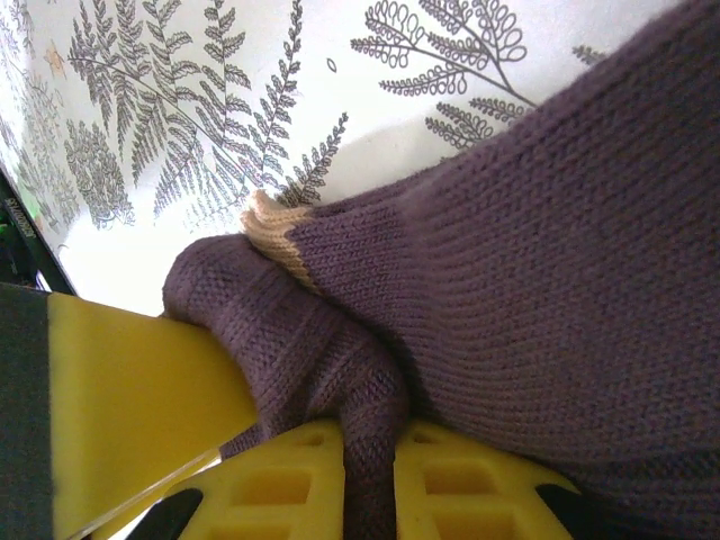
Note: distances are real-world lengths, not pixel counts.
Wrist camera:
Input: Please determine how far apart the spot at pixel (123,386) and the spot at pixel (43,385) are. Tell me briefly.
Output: Just about 0.011 meters.
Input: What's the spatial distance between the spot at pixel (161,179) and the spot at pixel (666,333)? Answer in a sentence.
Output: They're about 0.152 meters apart.
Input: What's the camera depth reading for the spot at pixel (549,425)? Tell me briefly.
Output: Depth: 0.069 meters.
